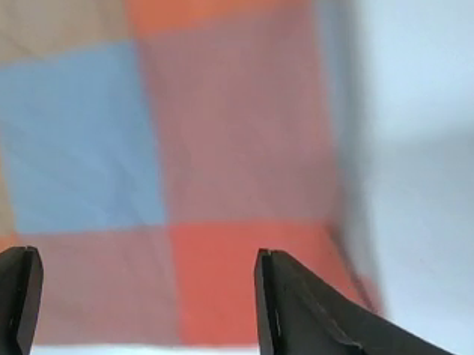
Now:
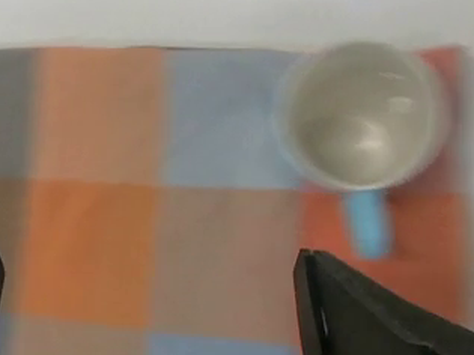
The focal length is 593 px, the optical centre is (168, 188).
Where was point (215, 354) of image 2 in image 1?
[56, 74]
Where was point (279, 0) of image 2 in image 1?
out of view
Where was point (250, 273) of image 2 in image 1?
out of view
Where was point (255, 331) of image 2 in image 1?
[90, 35]
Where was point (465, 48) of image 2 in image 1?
out of view
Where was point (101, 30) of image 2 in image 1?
out of view
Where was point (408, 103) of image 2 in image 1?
out of view
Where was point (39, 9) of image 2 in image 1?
out of view
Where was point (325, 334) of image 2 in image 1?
on the gripper
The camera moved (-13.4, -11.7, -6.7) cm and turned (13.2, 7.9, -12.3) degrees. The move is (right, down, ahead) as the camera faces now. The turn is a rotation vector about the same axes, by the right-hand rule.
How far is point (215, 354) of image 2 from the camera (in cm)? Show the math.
Match in image 1: (56, 74)
Lens distortion: small
Corrected for the turn = (56, 74) rotated by (-13.2, -7.9, 12.3) degrees = (-15, 179)
Shift in x = -15 - 215 = -230 px
Pixels from centre = -15 - 168 = -183 px
Depth = (focal length * move right - pixels from centre * move ahead) / shift = (593 * (-13.4) - (-183) * (-6.7)) / (-230) = (-7946.2 - 1226.1) / (-230) = -9172.3 / (-230) = 39.9 cm
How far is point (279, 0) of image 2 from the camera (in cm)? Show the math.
Match in image 1: out of view, so can't triangulate
Estimated depth: about 42.9 cm
